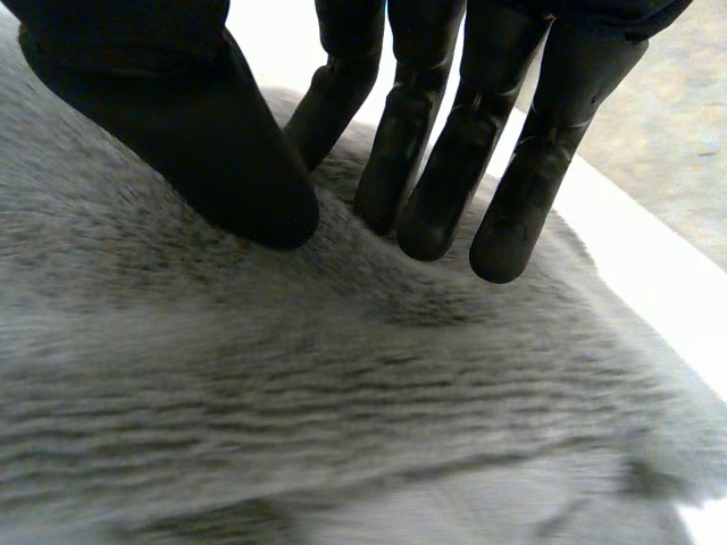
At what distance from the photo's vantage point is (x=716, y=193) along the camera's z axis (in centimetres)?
57.9

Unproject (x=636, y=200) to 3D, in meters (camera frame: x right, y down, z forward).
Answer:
(0.411, -0.102, 0.659)

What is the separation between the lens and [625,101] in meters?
0.685

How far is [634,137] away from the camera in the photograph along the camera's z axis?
0.670 m

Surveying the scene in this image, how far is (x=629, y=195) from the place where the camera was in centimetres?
66.7

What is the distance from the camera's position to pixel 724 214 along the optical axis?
57.1cm

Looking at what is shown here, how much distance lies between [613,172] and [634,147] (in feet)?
0.144

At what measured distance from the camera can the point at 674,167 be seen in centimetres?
62.2

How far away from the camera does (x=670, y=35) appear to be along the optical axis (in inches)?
25.16

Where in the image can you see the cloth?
[341, 385]

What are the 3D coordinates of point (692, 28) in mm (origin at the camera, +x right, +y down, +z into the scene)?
(463, -334, 618)

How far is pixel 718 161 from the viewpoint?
0.581 metres
